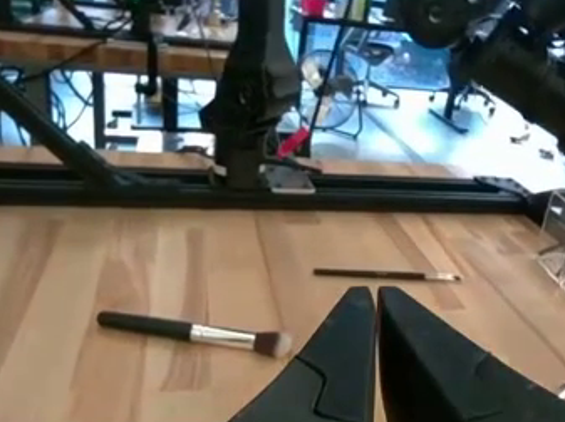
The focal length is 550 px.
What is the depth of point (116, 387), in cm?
33.7
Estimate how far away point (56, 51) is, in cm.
140.5
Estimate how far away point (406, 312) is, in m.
0.09
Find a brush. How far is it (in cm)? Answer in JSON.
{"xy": [270, 344], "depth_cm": 38.1}
